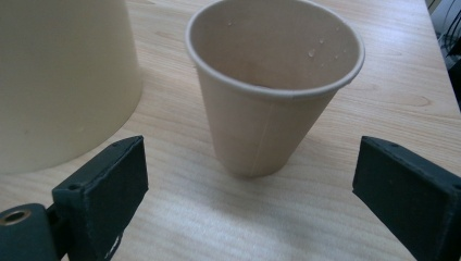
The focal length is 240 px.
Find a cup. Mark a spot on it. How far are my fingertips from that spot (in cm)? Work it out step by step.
Where the fingertips would meet: pixel (248, 144), depth ≈ 11.2 cm
Cup: pixel (275, 50), depth ≈ 13.9 cm
Ahead = object depth − fingertip depth = 13.9 − 11.2 = 2.7 cm
Right of the fingertips ≈ 1.8 cm
Down from the fingertips ≈ -5.4 cm
Straight-line distance = √(ahead² + right² + down²) = √(2.7² + 1.8² + (-5.4)²) = 6.3 cm
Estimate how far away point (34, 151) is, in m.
0.132
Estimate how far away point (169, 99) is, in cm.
18.6
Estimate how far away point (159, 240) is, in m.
0.125
